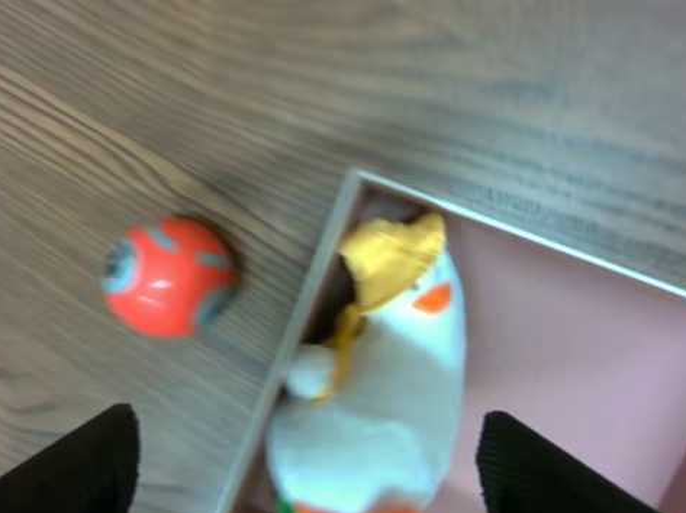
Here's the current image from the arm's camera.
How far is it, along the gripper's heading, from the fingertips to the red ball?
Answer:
Roughly 4.2 inches
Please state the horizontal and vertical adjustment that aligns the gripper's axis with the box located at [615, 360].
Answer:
Right by 5.8 inches, down by 2.7 inches
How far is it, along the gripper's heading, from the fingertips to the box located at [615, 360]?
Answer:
Roughly 4.3 inches
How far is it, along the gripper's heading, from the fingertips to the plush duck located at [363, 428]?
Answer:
Roughly 2.4 inches
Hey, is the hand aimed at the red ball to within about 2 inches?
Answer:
No
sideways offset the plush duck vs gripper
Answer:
Right by 0.8 inches
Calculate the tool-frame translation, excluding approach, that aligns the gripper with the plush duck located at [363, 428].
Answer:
Right by 0.8 inches, down by 2.5 inches
